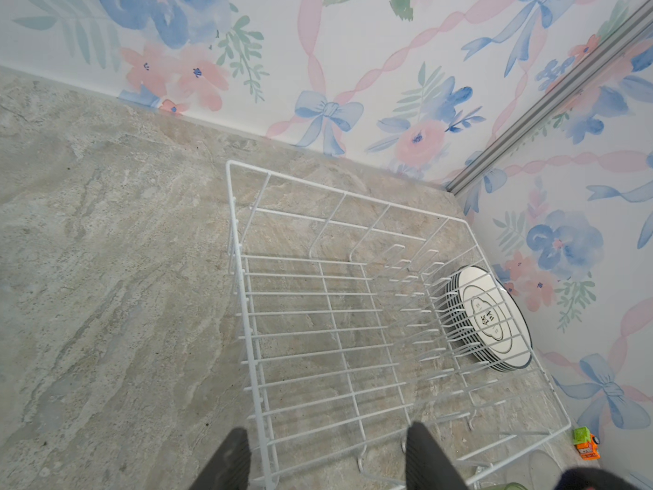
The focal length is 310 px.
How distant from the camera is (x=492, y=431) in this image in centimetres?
49.9

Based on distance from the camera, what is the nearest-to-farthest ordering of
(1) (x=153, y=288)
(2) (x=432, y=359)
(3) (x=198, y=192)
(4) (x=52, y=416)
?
(4) (x=52, y=416) < (1) (x=153, y=288) < (3) (x=198, y=192) < (2) (x=432, y=359)

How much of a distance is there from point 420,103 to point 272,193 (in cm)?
38.3

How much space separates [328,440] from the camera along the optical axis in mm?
351

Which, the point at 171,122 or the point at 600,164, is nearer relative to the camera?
the point at 171,122

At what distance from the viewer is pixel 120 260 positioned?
0.335 m

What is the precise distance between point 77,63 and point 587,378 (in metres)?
1.064

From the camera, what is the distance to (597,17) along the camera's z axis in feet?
2.134

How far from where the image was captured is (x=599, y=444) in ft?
2.151

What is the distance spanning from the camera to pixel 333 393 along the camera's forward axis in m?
0.386

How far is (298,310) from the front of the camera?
0.422m

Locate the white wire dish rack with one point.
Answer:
(250, 337)

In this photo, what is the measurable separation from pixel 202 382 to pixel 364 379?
212 mm

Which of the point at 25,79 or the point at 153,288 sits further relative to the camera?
the point at 25,79

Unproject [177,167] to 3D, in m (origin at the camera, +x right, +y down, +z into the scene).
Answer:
(-0.208, -0.099, 0.442)

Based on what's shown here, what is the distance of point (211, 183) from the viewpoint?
0.460 metres

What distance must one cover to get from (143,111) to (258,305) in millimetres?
316

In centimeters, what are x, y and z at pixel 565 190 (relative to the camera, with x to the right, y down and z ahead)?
(55.9, -11.8, 74.8)
